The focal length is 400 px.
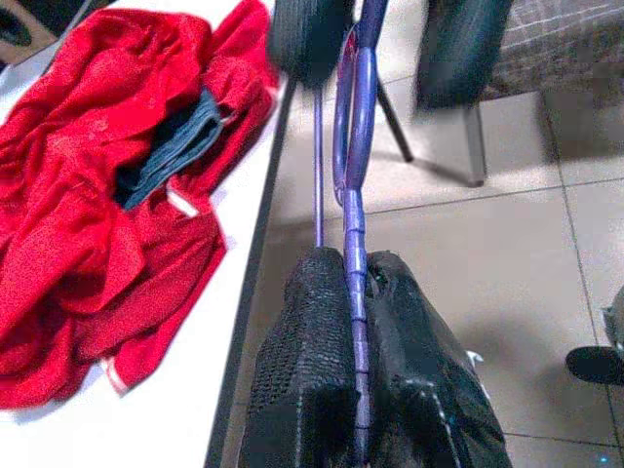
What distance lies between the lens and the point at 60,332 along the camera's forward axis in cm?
31.1

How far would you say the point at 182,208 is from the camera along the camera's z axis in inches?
12.73

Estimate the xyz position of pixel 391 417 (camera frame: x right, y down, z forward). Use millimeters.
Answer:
(11, 26, 58)

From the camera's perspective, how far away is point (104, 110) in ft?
1.197

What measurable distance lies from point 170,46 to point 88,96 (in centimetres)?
10.6

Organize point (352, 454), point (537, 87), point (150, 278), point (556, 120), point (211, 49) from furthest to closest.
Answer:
point (556, 120) > point (537, 87) > point (211, 49) > point (150, 278) > point (352, 454)

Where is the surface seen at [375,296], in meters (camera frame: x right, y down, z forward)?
(0.011, 0.011, 0.074)

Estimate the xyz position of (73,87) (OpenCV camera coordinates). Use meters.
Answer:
(-0.219, -0.136, 0.360)

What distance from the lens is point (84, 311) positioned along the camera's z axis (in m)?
0.298

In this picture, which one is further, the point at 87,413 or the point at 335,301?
the point at 87,413

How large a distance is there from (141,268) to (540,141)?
1.073 m

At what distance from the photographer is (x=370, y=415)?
6.6cm

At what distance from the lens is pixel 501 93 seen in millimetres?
813

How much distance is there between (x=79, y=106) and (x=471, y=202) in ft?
3.015

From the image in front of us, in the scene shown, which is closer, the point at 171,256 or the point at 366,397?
the point at 366,397

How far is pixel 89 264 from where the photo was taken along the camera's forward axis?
300 mm

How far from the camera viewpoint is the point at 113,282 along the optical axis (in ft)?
0.960

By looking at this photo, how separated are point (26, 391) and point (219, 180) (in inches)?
8.87

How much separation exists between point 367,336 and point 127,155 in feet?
1.108

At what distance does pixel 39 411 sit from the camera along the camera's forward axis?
340 mm

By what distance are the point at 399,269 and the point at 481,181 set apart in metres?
1.076

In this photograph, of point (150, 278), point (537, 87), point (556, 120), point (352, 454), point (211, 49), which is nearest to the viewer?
point (352, 454)

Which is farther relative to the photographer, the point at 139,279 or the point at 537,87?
the point at 537,87
